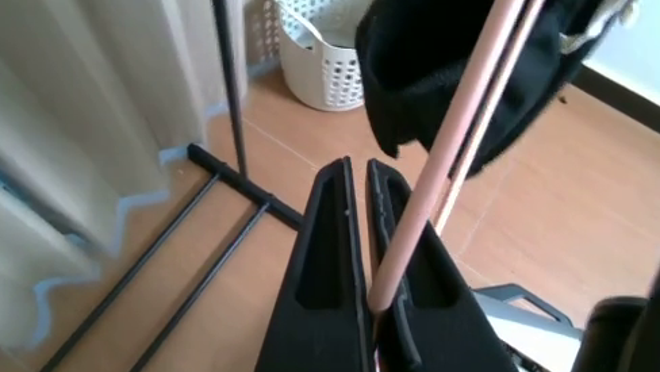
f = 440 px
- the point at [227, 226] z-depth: 1.21 metres
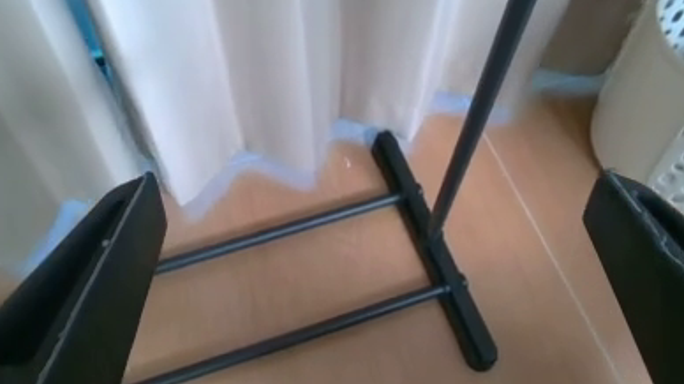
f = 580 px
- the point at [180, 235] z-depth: 0.91 metres
